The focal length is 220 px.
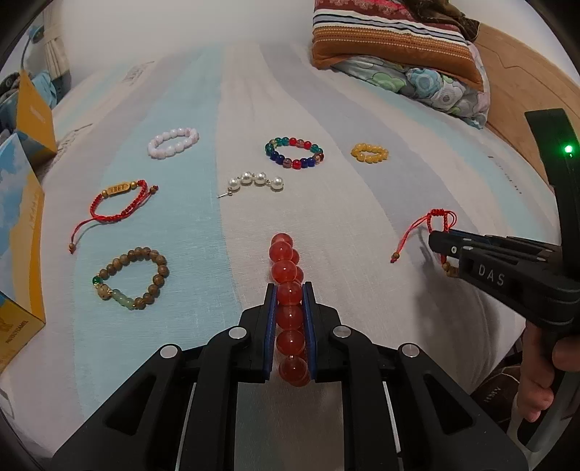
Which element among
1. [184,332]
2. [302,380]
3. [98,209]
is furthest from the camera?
[98,209]

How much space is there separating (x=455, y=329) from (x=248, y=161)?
25.9 centimetres

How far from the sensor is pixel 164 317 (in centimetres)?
12.8

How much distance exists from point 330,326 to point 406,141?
14.51 inches

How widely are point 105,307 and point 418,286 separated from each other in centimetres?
25.0

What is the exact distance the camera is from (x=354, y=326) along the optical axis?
13.9cm

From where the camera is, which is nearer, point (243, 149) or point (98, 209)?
point (98, 209)

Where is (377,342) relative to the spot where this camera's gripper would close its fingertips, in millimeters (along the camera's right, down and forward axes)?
(62, 37, 3)

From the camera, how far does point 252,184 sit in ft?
0.662

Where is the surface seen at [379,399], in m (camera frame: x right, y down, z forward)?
(0.024, 0.043, 0.045)

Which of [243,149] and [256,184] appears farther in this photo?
[243,149]

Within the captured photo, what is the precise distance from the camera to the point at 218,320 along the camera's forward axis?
0.436ft

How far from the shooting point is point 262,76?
1.617ft

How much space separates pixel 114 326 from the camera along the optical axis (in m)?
0.115

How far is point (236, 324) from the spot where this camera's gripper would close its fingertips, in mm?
39

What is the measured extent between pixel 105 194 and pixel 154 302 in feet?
0.460

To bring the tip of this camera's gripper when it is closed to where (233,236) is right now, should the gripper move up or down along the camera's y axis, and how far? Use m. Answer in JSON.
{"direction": "up", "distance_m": 0.037}

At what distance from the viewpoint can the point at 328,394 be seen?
0.368 feet

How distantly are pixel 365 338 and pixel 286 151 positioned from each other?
0.735ft

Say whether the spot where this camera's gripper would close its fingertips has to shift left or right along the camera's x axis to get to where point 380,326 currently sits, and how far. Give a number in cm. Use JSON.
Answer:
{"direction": "right", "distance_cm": 6.6}

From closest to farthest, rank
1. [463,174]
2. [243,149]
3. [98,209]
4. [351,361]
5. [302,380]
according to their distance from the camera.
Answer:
1. [351,361]
2. [302,380]
3. [98,209]
4. [243,149]
5. [463,174]

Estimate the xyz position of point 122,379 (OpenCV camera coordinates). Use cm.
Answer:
(-11.1, 9.5, 9.5)

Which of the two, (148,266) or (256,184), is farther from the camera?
(256,184)

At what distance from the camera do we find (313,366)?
65mm

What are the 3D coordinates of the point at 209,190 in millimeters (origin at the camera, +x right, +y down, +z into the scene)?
(-73, -45, 194)

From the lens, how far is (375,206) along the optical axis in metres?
0.209

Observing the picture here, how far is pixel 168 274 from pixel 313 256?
110mm
